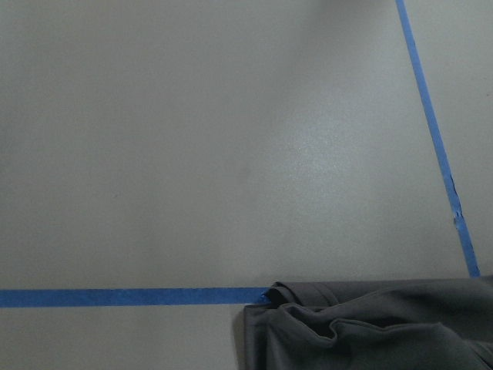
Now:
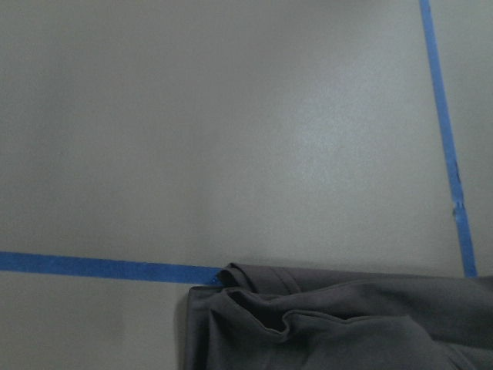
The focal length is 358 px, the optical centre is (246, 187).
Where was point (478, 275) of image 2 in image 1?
[482, 275]
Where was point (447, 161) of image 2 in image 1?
[444, 177]
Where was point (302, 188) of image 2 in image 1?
[325, 211]
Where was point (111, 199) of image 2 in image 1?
[164, 234]
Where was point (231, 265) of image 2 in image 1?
[277, 284]
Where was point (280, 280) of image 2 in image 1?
[319, 294]
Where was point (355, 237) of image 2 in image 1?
[375, 250]
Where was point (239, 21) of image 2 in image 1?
[254, 67]
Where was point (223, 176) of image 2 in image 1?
[257, 205]
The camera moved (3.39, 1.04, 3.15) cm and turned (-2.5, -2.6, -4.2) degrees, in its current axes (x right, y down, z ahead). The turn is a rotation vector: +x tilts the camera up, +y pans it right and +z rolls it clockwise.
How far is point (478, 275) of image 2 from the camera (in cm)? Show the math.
In image 1: (482, 275)
Lens distortion: small
Without the rotation = (482, 275) rotated by (2.5, 2.6, 4.2) degrees = (496, 279)
Parallax in x = 496 − 478 = 18 px
Pixels from centre = 496 − 246 = 250 px
Depth = (focal length × move right − pixels from centre × move ahead) / parallax = (358 × 3.39 − 250 × 3.15) / 18 = (1213.62 − 787.5) / 18 = 426.12 / 18 = 23.7 cm
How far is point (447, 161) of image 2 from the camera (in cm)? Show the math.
In image 1: (444, 177)
Lens distortion: small
Without the rotation = (444, 177) rotated by (2.5, 2.6, 4.2) degrees = (467, 176)
Parallax in x = 467 − 447 = 20 px
Pixels from centre = 467 − 246 = 221 px
Depth = (focal length × move right − pixels from centre × move ahead) / parallax = (358 × 3.39 − 221 × 3.15) / 20 = (1213.62 − 696.15) / 20 = 517.47 / 20 = 25.9 cm
